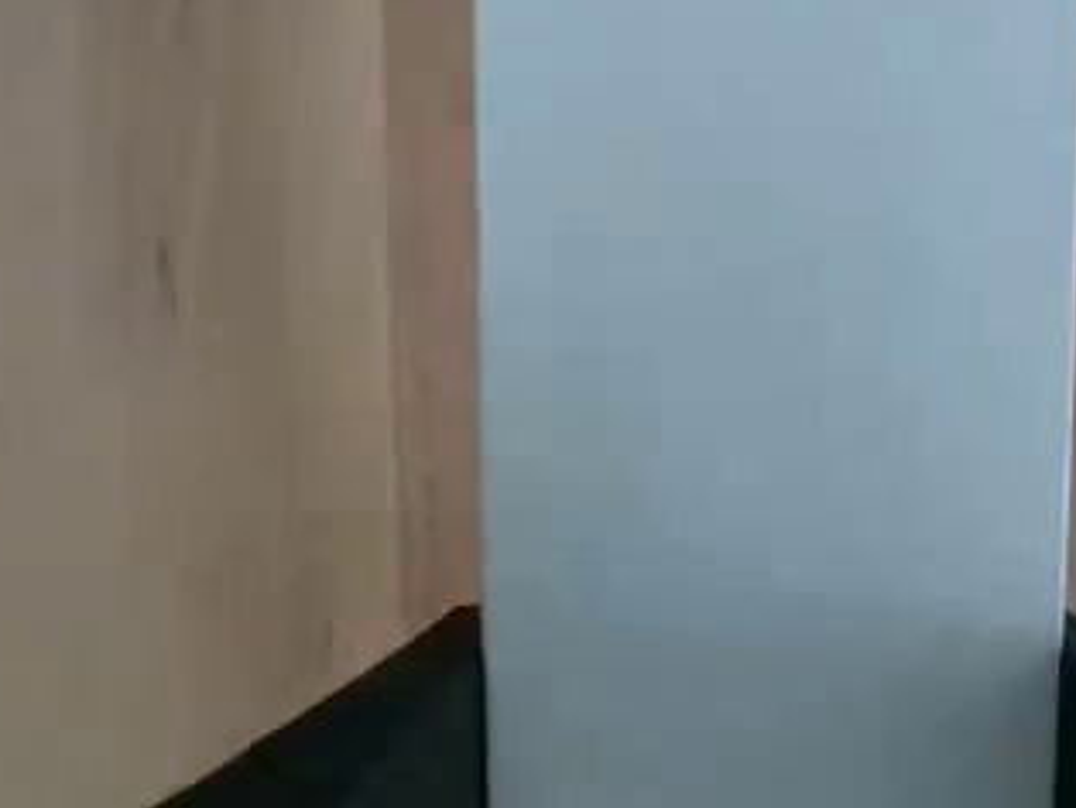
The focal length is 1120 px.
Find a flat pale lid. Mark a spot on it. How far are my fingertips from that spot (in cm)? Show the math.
Where the fingertips would meet: pixel (769, 663), depth ≈ 10.9 cm
Flat pale lid: pixel (783, 368), depth ≈ 9.1 cm
Ahead = object depth − fingertip depth = 9.1 − 10.9 = -1.8 cm
Right of the fingertips ≈ -0.1 cm
Down from the fingertips ≈ -2.7 cm
Straight-line distance = √(ahead² + right² + down²) = √((-1.8)² + (-0.1)² + (-2.7)²) = 3.2 cm
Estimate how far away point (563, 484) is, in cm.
9.2
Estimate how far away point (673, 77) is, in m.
0.089
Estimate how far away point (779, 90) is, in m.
0.089
